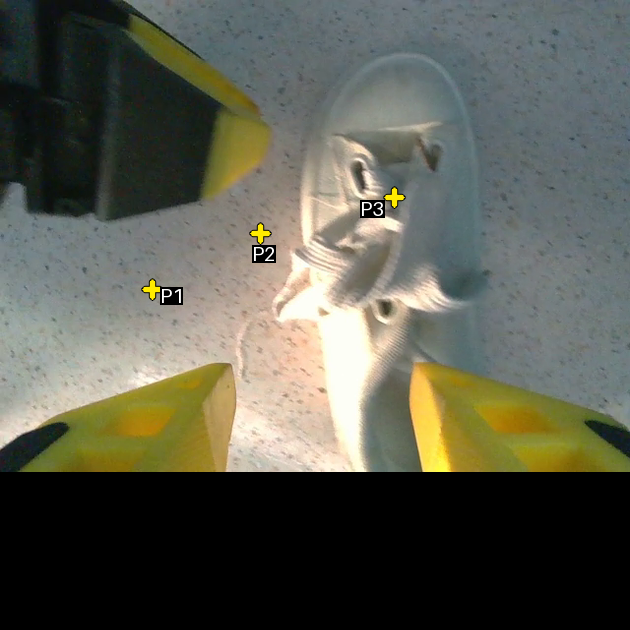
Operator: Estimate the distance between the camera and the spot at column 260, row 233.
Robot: That's 24.7 cm.
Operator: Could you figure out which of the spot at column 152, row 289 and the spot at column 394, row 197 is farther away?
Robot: Farther: the spot at column 152, row 289
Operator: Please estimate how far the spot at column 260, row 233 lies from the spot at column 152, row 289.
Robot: roughly 8.2 cm
